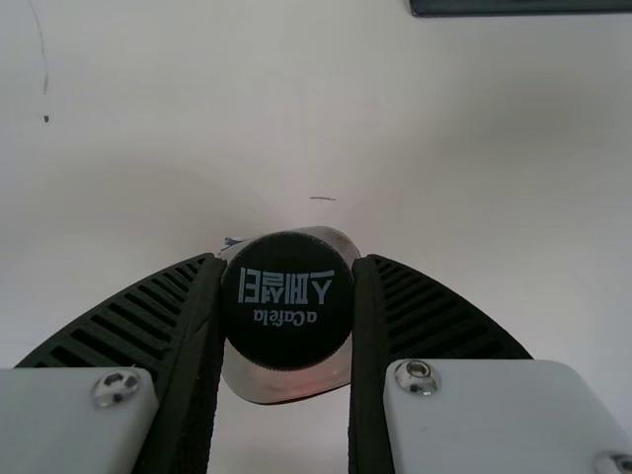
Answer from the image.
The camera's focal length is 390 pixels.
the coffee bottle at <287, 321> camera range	108 millimeters.
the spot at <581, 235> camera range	358 millimeters.
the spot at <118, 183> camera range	336 millimeters.
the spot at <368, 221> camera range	345 millimeters.
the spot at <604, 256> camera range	355 millimeters.
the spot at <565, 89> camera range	397 millimeters.
